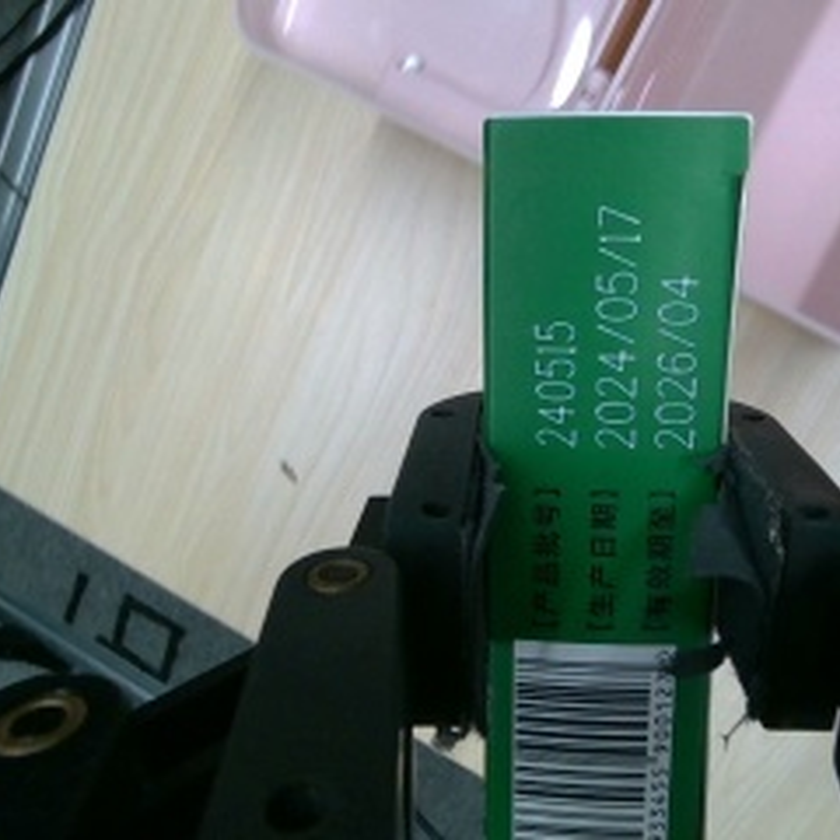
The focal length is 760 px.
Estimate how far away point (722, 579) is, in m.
0.091
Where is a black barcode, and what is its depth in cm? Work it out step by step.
Pixel: (593, 691)
Endpoints: (516, 739), (670, 744)
Size in the image = sqrt((670 - 516)^2 + (744 - 739)^2) = 154 px
Physical size: about 1.9 cm
Depth = focal length * physical size / size in the image = 760 * 1.9 / 154 = 9.4 cm
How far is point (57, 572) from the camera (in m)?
1.277
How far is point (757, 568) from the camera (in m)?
0.083
